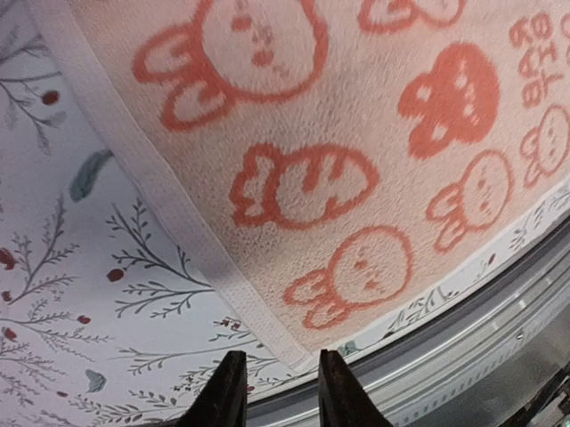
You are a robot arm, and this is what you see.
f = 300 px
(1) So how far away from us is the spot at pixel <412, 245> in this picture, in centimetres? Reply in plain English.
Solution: The range from the camera to the spot at pixel <412, 245> is 14.4 centimetres.
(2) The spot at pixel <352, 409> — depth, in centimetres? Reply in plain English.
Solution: From the lens, the spot at pixel <352, 409> is about 6.0 centimetres away.
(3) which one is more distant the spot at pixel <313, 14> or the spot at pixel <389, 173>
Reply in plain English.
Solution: Of the spot at pixel <313, 14> and the spot at pixel <389, 173>, the more remote from the camera is the spot at pixel <389, 173>.
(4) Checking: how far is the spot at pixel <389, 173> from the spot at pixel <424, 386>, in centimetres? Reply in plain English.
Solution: The distance separating the spot at pixel <389, 173> and the spot at pixel <424, 386> is roughly 20.5 centimetres.
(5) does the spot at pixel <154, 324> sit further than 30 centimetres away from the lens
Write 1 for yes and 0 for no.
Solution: 0
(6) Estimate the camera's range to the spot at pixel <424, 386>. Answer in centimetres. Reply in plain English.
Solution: The spot at pixel <424, 386> lies at roughly 21.2 centimetres from the camera.
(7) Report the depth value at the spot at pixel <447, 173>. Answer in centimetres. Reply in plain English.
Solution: The z-distance from the camera to the spot at pixel <447, 173> is 13.1 centimetres.
